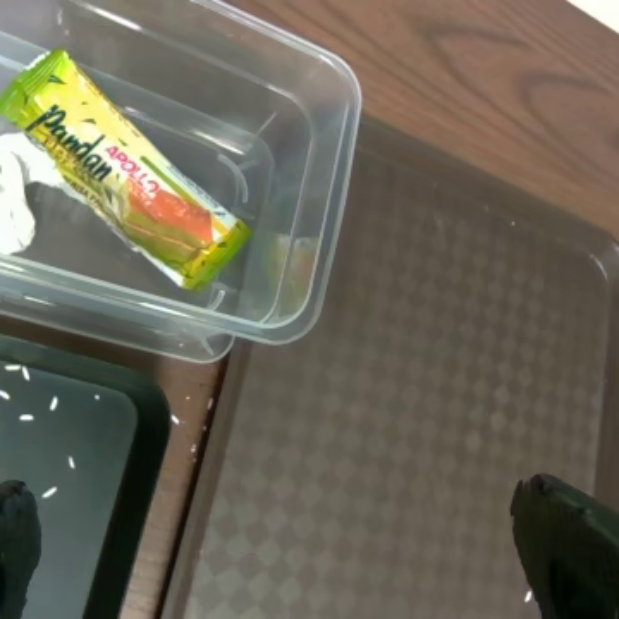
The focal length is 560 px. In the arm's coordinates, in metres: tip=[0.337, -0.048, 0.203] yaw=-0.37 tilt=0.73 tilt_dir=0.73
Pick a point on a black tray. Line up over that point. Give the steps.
Black tray: pixel (88, 465)
Going straight down, the gripper lands at: (115, 443)
Offset right in the image ≈ -0.012 m
Offset up in the image ≈ -0.010 m
Image right, in the arm's axes = (cos(yaw), sin(yaw)) = (cos(-0.37), sin(-0.37)) = (0.932, -0.362)
Image up, in the arm's axes = (-sin(yaw), cos(yaw)) = (0.362, 0.932)
Move = offset right × image right + offset up × image up = -0.012 × (0.932, -0.362) + (-0.010) × (0.362, 0.932) = (-0.015, -0.005) m
Target = tip + move = (0.337, -0.048) + (-0.015, -0.005) = (0.322, -0.053) m
Distance to move = √((-0.015)² + (-0.005)²) = 0.016 m
Lined up to begin with (within 0.02 m)? 0.016 < 0.02, so yes
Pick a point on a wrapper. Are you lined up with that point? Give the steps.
Wrapper: pixel (122, 167)
Going straight down, the gripper lands at: (115, 443)
Offset right in the image ≈ -0.007 m
Offset up in the image ≈ 0.140 m
Image right, in the arm's axes = (cos(yaw), sin(yaw)) = (cos(-0.37), sin(-0.37)) = (0.932, -0.362)
Image up, in the arm's axes = (-sin(yaw), cos(yaw)) = (0.362, 0.932)
Move = offset right × image right + offset up × image up = -0.007 × (0.932, -0.362) + 0.140 × (0.362, 0.932) = (0.044, 0.133) m
Target = tip + move = (0.337, -0.048) + (0.044, 0.133) = (0.381, 0.085) m
Distance to move = √(0.044² + 0.133²) = 0.140 m
Lined up (within 0.02 m)? 0.140 ≥ 0.02, so no
